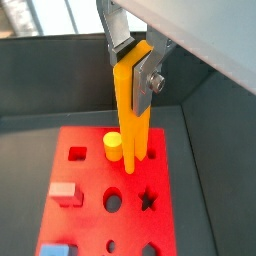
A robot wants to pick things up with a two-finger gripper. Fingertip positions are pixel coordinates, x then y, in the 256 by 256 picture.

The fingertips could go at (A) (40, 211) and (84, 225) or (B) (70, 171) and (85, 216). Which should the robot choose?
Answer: B

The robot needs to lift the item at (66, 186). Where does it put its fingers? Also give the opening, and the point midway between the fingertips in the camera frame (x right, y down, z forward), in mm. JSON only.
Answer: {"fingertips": [[66, 212], [70, 181]], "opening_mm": 40, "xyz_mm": [-97, 88, 265]}

